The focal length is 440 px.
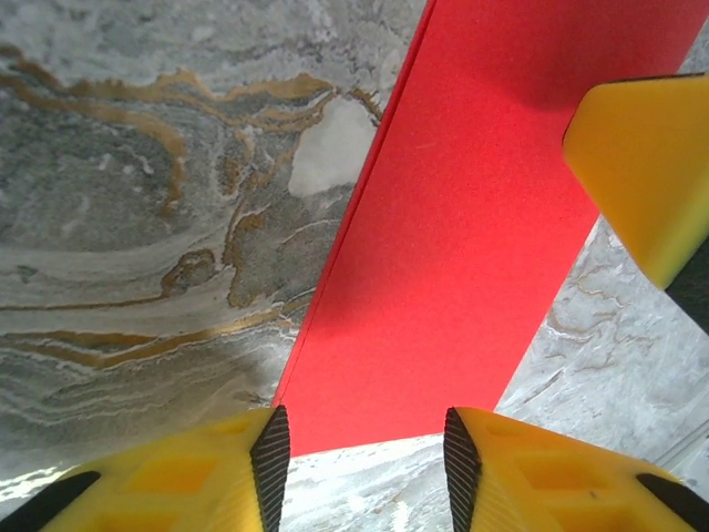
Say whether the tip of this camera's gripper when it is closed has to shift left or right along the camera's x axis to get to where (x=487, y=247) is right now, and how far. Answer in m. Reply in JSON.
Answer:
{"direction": "right", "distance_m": 0.032}

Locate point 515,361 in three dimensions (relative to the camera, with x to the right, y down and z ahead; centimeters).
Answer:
(5.5, 3.4, 15.5)

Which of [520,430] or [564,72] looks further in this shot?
[564,72]

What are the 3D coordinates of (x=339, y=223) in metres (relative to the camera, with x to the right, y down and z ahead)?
(-0.004, -0.009, 0.086)

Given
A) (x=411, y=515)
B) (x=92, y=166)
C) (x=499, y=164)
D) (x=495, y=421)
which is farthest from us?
(x=411, y=515)

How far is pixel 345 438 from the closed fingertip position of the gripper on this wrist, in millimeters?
30

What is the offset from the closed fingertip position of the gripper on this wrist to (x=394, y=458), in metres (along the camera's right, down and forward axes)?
(0.010, 0.027, 0.047)

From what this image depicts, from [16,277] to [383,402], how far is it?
0.296 ft

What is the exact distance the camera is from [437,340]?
0.400 feet

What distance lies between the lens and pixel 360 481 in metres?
0.135

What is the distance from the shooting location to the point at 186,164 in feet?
0.215

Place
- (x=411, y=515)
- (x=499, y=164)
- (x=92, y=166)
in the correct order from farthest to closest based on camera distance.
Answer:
(x=411, y=515)
(x=499, y=164)
(x=92, y=166)

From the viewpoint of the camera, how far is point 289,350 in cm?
9.4

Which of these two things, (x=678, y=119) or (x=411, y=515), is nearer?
(x=678, y=119)

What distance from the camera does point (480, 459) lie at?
0.221 ft

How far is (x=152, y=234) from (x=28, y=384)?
0.030 m

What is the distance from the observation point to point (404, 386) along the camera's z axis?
0.406 feet

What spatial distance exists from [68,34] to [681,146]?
89 mm

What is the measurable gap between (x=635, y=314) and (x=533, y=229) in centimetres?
12.0

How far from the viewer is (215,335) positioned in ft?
0.268

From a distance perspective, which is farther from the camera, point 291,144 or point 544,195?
point 544,195

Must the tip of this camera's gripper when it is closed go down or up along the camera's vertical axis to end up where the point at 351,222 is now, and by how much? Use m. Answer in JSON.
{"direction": "up", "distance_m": 0.044}

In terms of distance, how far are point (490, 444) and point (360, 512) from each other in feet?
0.303

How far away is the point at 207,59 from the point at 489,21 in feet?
0.180

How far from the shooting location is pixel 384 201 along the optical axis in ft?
0.293

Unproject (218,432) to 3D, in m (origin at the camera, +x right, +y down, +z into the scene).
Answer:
(-0.025, 0.029, 0.076)

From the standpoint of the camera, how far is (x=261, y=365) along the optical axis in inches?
3.60
